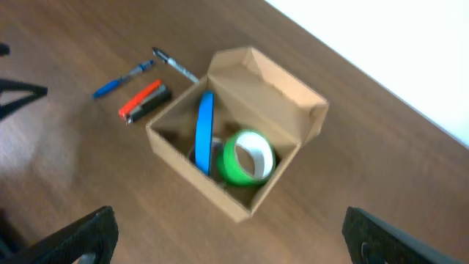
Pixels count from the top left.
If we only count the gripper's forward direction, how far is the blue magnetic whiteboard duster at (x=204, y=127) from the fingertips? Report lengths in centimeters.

Something like 26.6cm.

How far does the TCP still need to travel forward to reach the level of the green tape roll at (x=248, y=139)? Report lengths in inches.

Around 11.9in to go.

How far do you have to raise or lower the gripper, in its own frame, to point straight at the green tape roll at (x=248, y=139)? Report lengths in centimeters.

It's 11.6cm down in the gripper's frame.

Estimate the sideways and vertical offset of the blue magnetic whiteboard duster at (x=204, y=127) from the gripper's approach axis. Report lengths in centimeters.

Move the gripper 4.6cm left and 7.8cm down.

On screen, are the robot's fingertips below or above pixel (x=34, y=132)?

In the image, the robot's fingertips are below pixel (x=34, y=132).

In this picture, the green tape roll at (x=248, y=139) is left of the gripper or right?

Right, as far as I can tell.

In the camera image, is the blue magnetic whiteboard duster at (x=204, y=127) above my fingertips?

Yes.

